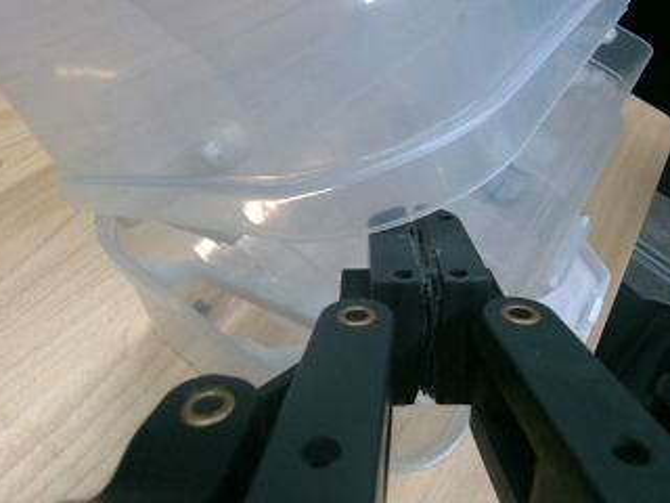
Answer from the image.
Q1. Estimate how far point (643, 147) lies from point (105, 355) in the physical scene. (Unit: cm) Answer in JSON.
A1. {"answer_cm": 54.1}

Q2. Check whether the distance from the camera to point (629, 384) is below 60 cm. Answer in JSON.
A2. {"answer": true}

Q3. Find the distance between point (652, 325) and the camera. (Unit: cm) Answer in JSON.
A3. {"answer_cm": 36.0}

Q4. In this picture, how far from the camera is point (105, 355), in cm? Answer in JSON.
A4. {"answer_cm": 27.5}

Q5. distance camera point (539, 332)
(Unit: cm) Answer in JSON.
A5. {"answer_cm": 6.9}

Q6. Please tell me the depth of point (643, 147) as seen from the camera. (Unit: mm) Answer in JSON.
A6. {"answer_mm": 471}

